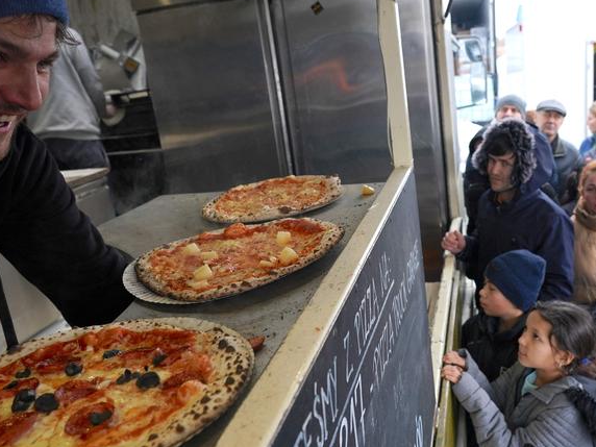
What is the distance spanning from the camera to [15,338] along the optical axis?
4.22ft

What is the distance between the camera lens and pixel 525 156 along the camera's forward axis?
2.99 metres

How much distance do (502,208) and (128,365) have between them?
2.56 metres

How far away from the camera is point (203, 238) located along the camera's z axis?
177 centimetres

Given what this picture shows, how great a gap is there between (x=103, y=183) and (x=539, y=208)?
8.55 feet

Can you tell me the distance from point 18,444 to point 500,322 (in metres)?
2.39

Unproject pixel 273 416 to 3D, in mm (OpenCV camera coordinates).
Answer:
(-32, 250, 732)

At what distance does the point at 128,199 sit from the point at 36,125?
152 cm

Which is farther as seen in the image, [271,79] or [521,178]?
[271,79]

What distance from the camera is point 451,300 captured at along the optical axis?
326 centimetres

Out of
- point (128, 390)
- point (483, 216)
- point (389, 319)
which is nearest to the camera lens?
point (128, 390)

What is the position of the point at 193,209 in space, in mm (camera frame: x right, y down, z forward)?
(-413, -54, 2216)

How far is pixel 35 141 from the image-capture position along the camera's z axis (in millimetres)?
1544

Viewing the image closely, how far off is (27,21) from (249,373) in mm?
800

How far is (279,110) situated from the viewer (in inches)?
166

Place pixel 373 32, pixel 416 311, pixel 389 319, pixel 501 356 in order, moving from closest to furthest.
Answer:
pixel 389 319, pixel 416 311, pixel 501 356, pixel 373 32

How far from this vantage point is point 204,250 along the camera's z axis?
1701 mm

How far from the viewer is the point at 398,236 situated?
172 centimetres

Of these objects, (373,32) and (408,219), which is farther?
(373,32)

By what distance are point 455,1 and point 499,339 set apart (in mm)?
5673

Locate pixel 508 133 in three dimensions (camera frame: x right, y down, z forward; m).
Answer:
(1.14, -0.49, 3.06)

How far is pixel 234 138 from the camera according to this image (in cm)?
440

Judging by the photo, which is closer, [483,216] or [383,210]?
[383,210]
